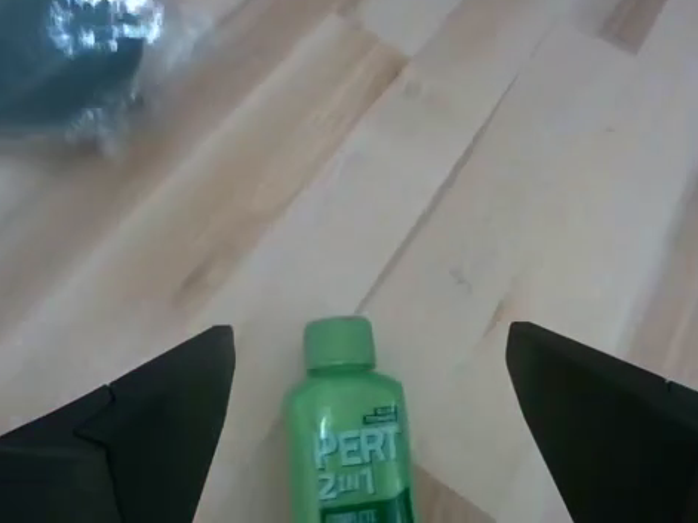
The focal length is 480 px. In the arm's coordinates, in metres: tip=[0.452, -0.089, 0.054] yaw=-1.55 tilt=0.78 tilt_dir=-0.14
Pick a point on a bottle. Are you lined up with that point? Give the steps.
Bottle: pixel (343, 433)
Going straight down, the gripper lands at: (344, 380)
Error right in the picture ≈ -0.001 m
Error up in the picture ≈ -0.016 m
Picture right, in the arm's axes = (cos(yaw), sin(yaw)) = (cos(-1.55), sin(-1.55)) = (0.021, -1.000)
Picture up, in the arm's axes = (-sin(yaw), cos(yaw)) = (1.000, 0.021)
Move = error right × picture right + error up × picture up = -0.001 × (0.021, -1.000) + (-0.016) × (1.000, 0.021) = (-0.016, 0.001) m
New position = tip + move = (0.452, -0.089) + (-0.016, 0.001) = (0.436, -0.088) m
Distance to move = √((-0.016)² + 0.001²) = 0.016 m
Lined up (within 0.02 m)? 0.016 < 0.02, so yes
